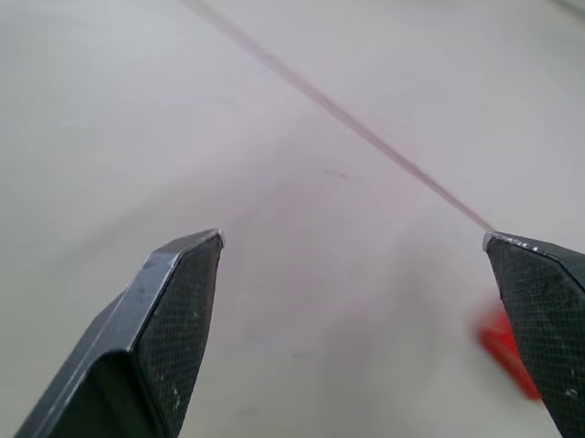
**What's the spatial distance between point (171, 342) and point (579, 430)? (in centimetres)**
Somewhere around 7.4 centimetres.

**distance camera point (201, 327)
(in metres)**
The depth is 0.082 metres.

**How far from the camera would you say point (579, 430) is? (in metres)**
About 0.066 metres.

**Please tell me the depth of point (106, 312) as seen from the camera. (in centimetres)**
Looks like 6.3 centimetres.

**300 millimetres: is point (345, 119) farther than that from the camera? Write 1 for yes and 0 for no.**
0

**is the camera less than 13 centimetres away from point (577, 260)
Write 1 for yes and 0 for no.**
1

